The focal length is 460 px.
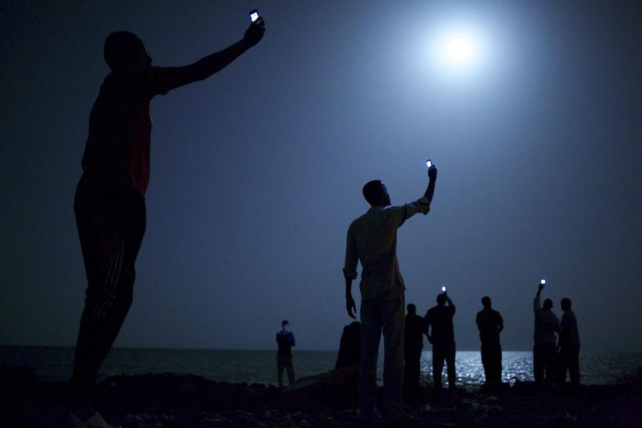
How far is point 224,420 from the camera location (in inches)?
136

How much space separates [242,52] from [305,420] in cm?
332

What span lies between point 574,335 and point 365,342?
9.38 m

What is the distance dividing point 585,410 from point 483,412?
1092mm

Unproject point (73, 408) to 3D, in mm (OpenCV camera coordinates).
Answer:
(-1144, 900, 2137)

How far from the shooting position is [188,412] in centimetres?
488

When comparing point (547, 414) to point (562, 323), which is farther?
point (562, 323)

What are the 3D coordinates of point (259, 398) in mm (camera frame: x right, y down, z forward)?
(-968, 2894, 7242)

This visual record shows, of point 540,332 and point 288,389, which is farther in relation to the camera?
point 540,332

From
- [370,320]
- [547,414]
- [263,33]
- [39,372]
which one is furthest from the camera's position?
[39,372]

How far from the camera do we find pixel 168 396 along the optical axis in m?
7.28

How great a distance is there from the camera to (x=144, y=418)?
10.7ft

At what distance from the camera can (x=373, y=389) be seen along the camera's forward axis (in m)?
4.05

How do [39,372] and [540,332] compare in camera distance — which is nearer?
[540,332]

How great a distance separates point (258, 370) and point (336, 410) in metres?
50.4

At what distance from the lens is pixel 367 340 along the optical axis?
4039 mm

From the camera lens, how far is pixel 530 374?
44594 mm

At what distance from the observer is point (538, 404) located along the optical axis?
18.2ft

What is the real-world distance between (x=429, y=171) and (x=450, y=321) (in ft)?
25.6

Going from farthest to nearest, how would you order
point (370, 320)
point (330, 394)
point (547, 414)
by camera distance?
point (330, 394) > point (547, 414) > point (370, 320)

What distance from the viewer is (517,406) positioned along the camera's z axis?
5434mm

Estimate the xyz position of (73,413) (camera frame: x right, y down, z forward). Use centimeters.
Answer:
(-114, 92, 212)

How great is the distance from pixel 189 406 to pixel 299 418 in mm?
2666
